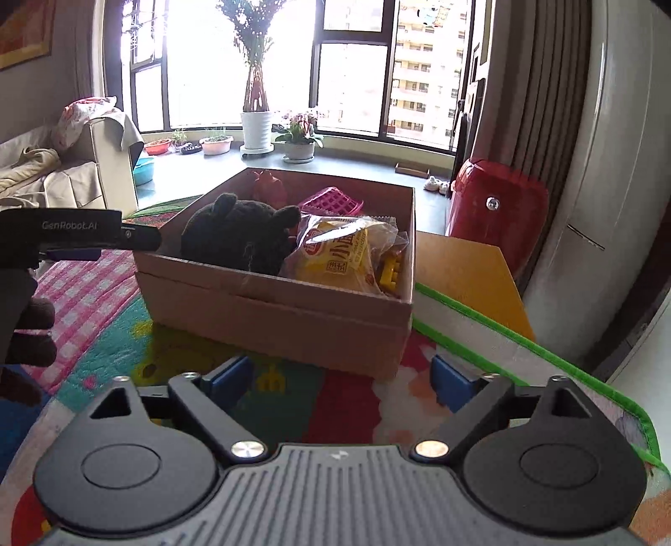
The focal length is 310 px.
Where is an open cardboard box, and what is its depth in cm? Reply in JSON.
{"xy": [293, 306], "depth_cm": 18.1}
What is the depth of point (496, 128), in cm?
80.5
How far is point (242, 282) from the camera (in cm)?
17.9
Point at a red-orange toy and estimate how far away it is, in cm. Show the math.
Position in the image: (268, 185)
Edge pixels: (252, 190), (286, 190)
Span in the image = 286 − 252 = 34 px
Physical span ≈ 3.7 cm
Distance from the camera = focal length × physical span ÷ span in the image = 310 × 3.7 ÷ 34 = 33.7 cm
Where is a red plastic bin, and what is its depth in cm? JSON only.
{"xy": [498, 209], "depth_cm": 64.3}
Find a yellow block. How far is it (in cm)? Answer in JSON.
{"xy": [389, 269], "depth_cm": 22.8}
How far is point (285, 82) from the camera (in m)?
2.491
